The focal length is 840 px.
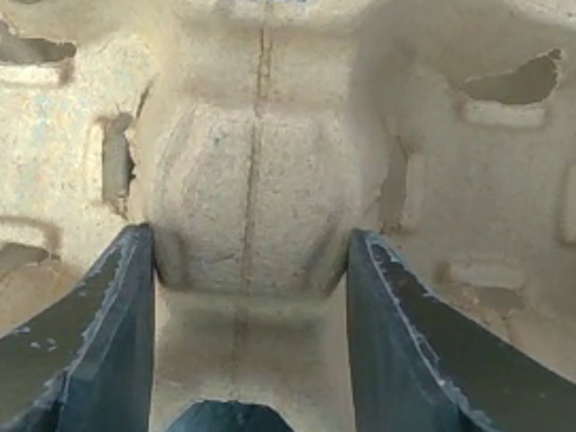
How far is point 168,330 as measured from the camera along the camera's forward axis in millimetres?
155

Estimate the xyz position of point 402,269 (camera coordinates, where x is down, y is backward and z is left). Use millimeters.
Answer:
(8, -123, -17)

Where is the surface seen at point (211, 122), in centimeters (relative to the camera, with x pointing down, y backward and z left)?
(-1.6, -14.5, 1.3)

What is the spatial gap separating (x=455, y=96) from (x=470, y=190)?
0.84 inches

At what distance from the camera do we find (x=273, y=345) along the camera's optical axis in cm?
15.6

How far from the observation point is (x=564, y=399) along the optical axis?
0.253 feet

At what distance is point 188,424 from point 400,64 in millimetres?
163

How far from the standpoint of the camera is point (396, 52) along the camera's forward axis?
0.17 m

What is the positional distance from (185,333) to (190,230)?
0.066 ft

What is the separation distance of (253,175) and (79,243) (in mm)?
58

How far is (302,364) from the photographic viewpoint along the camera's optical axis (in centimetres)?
15.6

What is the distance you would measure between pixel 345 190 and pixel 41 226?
0.07m

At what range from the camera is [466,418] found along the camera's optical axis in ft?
0.23

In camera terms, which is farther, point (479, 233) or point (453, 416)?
point (479, 233)

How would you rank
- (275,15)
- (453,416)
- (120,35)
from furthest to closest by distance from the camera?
(120,35), (275,15), (453,416)

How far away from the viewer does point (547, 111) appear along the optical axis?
0.18 metres

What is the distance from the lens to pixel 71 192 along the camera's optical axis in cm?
18.4

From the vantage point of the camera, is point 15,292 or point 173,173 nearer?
point 173,173

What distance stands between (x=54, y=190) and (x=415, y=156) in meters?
0.08

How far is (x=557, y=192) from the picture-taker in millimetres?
189

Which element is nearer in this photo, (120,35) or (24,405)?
(24,405)

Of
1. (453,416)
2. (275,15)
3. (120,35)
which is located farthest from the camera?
(120,35)

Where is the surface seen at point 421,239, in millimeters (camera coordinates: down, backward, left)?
(5, -190, -30)
